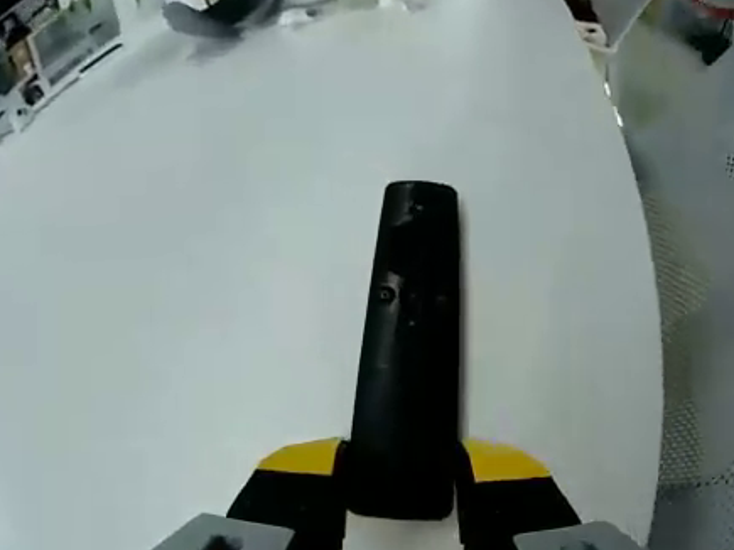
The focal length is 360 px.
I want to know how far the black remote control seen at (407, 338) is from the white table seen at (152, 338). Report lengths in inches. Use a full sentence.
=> The actual distance between the black remote control seen at (407, 338) and the white table seen at (152, 338) is close to 5.2 inches.
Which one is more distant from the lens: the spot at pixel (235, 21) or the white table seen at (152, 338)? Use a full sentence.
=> In terms of distance to the camera, between the spot at pixel (235, 21) and the white table seen at (152, 338) the larger belongs to the spot at pixel (235, 21).
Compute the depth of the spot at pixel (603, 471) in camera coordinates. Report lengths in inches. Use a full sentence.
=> The z-distance from the camera to the spot at pixel (603, 471) is 4.2 inches.
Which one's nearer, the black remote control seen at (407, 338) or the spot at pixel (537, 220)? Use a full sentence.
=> Measured from the camera, the closer of the black remote control seen at (407, 338) and the spot at pixel (537, 220) is the black remote control seen at (407, 338).
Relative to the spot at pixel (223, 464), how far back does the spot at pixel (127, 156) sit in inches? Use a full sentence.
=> The spot at pixel (127, 156) is farther from the camera than the spot at pixel (223, 464) by 5.0 inches.
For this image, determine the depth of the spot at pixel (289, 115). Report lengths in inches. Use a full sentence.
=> The range from the camera to the spot at pixel (289, 115) is 9.7 inches.
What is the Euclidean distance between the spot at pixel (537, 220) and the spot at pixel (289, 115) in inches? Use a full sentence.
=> As the crow flies, the spot at pixel (537, 220) to the spot at pixel (289, 115) is 7.5 inches.
